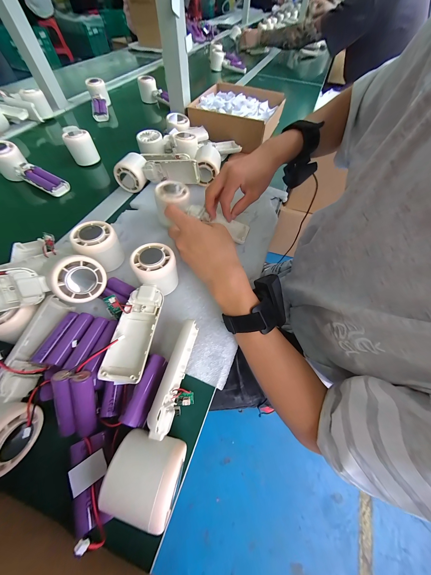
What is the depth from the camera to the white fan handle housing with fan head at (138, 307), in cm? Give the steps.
Edges: (162, 244), (121, 385)
Physical size parallel to the image plane ≈ 18.2 cm
Size in pixels = √((162 - 121)² + (385 - 244)²) = 147 px
Focal length ≈ 190 px
Distance = focal length × physical size / size in pixels = 190 × 18.2 / 147 = 23.5 cm
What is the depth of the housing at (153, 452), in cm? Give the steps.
Edges: (194, 322), (127, 524)
Physical size parallel to the image plane ≈ 21.7 cm
Size in pixels = √((194 - 127)² + (524 - 322)²) = 213 px
Distance = focal length × physical size / size in pixels = 190 × 21.7 / 213 = 19.4 cm
